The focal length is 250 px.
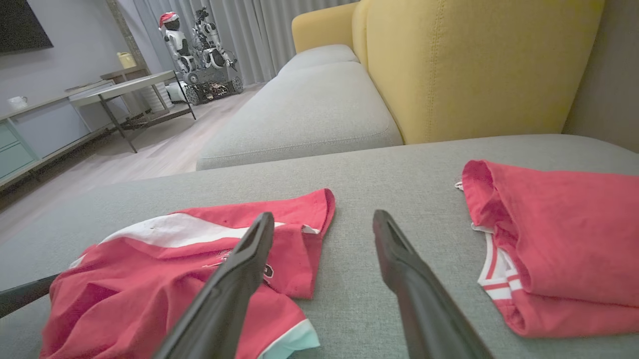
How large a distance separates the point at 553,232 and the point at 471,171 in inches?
4.08

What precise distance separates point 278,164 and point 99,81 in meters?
3.304

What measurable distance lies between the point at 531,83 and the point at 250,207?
535 mm

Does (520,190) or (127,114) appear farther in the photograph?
(127,114)

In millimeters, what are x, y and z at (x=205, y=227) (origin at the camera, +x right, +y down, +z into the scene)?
(-119, 29, 255)

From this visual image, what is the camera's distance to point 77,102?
1.725 meters

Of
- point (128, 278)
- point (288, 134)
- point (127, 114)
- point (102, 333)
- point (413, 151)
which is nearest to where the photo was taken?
point (102, 333)

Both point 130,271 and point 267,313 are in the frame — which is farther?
point 130,271

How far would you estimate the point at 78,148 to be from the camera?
2.369m

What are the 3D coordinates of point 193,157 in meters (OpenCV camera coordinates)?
(-0.823, -0.276, 1.594)

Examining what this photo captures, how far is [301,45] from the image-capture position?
8.523ft

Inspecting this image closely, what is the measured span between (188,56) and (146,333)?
154.07 inches

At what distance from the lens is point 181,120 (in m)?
2.505

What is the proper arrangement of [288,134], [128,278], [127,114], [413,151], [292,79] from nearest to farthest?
[128,278] < [413,151] < [288,134] < [292,79] < [127,114]

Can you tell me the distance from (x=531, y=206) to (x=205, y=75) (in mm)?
3581

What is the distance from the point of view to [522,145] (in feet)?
1.195

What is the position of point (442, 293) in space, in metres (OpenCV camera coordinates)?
(0.035, 0.027, 0.069)

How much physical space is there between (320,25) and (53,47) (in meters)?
2.501

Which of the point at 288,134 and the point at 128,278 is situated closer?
the point at 128,278

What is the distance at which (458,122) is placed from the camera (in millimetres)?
488

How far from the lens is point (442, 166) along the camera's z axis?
34.0 cm

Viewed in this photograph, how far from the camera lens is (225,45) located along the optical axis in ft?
10.887

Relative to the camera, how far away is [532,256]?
6.73 inches
